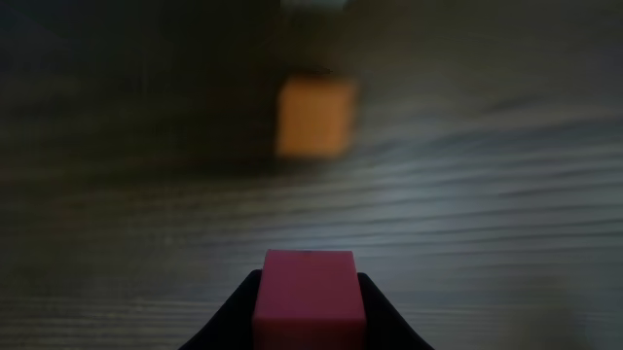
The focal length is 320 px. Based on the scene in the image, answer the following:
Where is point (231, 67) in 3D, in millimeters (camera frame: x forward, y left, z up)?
(144, 34, 50)

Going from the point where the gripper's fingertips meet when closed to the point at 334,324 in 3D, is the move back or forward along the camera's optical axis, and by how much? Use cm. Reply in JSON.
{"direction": "back", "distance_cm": 2.5}

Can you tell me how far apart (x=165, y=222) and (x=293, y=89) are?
0.10m

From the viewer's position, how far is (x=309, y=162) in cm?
16.0

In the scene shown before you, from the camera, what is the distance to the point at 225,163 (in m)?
0.16

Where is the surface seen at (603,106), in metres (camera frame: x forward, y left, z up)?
(0.157, -0.150, 0.035)

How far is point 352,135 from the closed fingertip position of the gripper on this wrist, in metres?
0.09

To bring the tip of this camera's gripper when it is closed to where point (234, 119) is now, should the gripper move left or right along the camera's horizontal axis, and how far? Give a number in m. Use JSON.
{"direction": "left", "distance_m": 0.034}

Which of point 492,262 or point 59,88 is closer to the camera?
point 59,88

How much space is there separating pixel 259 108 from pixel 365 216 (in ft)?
0.26

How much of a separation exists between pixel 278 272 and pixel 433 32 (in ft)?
0.42

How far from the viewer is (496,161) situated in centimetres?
16.4

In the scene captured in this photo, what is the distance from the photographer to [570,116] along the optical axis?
0.16m

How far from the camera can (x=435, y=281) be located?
0.611ft

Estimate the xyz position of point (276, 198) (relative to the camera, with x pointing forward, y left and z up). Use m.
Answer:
(0.166, 0.014, -0.012)

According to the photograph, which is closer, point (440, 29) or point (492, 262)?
point (440, 29)

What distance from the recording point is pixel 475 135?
15.9 cm

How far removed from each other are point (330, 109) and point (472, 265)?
125mm

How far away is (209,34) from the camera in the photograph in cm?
13.9

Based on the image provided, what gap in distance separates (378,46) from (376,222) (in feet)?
0.29

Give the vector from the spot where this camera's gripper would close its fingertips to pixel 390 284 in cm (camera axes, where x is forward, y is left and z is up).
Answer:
(8.9, -5.1, -2.9)

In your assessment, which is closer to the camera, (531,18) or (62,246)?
(531,18)

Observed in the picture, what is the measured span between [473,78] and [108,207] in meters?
0.19

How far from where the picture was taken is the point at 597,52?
14.9 cm

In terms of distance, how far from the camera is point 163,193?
162mm
